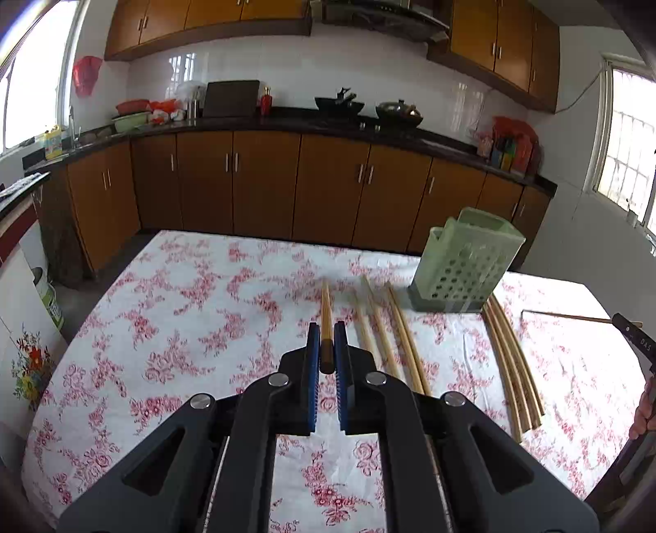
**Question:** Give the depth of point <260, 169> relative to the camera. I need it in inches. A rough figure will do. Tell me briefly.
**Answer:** The range from the camera to point <260, 169> is 51 inches.

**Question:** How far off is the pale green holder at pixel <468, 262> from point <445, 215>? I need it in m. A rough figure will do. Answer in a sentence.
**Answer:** The vector from point <445, 215> to the pale green holder at pixel <468, 262> has a length of 1.36 metres.

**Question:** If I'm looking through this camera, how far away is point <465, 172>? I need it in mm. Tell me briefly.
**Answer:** Measured from the camera, point <465, 172> is 1303 millimetres away.

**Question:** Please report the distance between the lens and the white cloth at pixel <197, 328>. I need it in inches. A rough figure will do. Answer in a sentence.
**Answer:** The white cloth at pixel <197, 328> has a depth from the camera of 10 inches.

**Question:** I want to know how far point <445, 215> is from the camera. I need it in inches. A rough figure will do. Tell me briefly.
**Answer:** In camera coordinates, point <445, 215> has a depth of 58 inches.

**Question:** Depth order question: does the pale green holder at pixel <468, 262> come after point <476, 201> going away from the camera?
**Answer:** no

